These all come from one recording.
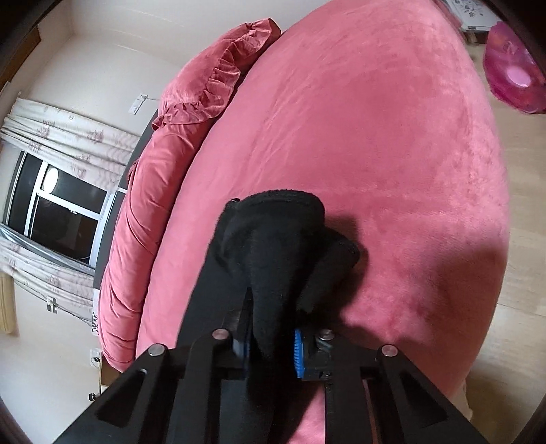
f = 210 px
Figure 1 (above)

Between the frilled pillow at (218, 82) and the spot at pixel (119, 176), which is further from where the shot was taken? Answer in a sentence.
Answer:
Looking at the spot at pixel (119, 176) and the frilled pillow at (218, 82), the one further back is the spot at pixel (119, 176).
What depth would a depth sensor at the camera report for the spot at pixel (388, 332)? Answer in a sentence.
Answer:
The camera sees the spot at pixel (388, 332) at a depth of 3.3 inches.
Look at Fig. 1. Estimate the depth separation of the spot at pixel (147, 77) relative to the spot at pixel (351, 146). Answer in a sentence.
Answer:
The difference in camera distance, the spot at pixel (147, 77) minus the spot at pixel (351, 146), is 51.7 inches.
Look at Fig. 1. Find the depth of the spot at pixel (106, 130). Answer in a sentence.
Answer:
From where the picture was taken, the spot at pixel (106, 130) is about 51.6 inches away.
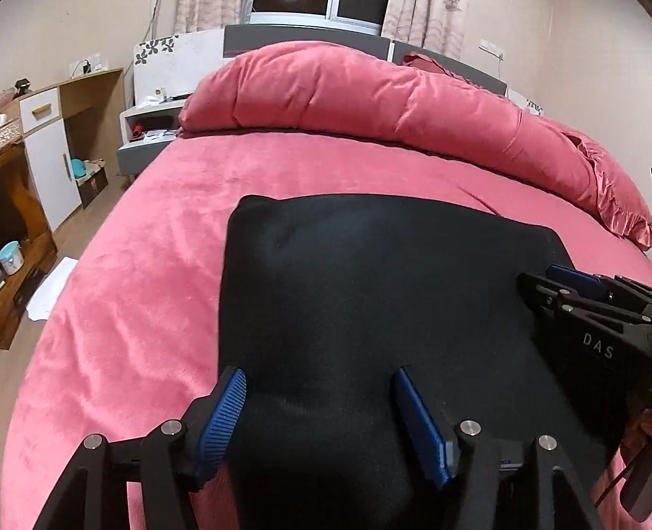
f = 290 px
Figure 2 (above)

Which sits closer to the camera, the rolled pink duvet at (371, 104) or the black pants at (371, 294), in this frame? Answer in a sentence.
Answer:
Measured from the camera, the closer of the rolled pink duvet at (371, 104) and the black pants at (371, 294) is the black pants.
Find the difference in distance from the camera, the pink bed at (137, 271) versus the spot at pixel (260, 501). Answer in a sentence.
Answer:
The camera's distance to the pink bed at (137, 271) is greater than its distance to the spot at pixel (260, 501) by 4.8 inches.
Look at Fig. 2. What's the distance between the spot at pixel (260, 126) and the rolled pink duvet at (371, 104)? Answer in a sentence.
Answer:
As the crow flies, the spot at pixel (260, 126) to the rolled pink duvet at (371, 104) is 8.5 inches.
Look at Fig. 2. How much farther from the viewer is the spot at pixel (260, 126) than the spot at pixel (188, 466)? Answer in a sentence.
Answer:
How much farther the spot at pixel (260, 126) is than the spot at pixel (188, 466) from the camera: 18.1 inches.
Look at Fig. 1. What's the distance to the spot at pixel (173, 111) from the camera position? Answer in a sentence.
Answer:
Seen from the camera, the spot at pixel (173, 111) lies at a depth of 22.2 inches.
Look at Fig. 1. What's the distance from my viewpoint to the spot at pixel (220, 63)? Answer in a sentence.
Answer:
Along the camera's viewing axis, the spot at pixel (220, 63) is 20.1 inches out.
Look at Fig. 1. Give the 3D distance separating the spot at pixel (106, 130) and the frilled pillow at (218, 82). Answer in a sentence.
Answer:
In the real scene, the spot at pixel (106, 130) and the frilled pillow at (218, 82) are separated by 64.7 inches, point to point.
